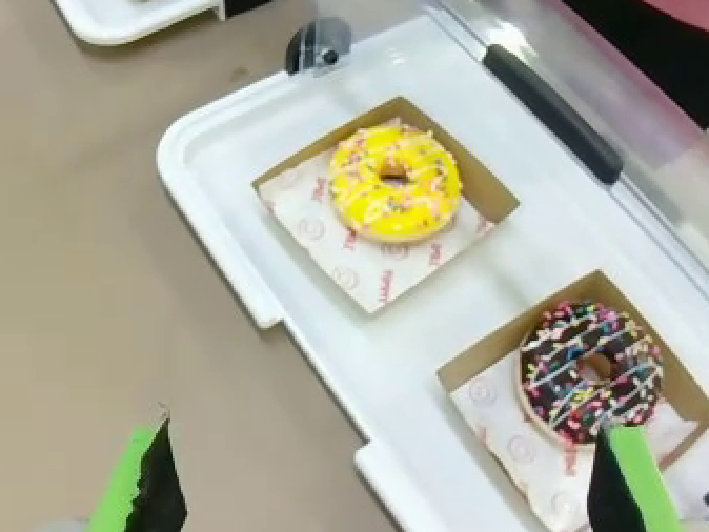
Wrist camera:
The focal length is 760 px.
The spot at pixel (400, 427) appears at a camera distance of 18 inches.
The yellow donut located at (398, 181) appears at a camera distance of 21 inches.
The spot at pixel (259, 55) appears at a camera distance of 25 inches.
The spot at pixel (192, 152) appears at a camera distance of 22 inches.
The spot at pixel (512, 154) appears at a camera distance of 23 inches.
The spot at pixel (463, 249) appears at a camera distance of 21 inches.
